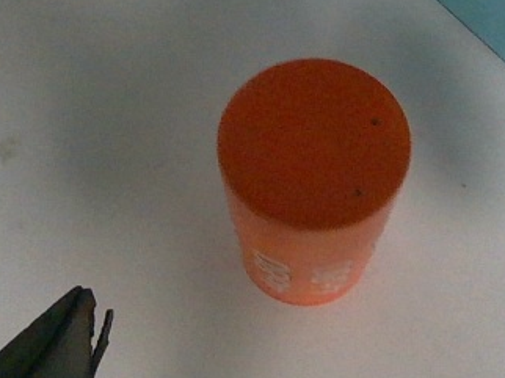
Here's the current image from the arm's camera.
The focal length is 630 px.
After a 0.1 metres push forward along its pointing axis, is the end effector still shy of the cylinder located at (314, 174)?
No
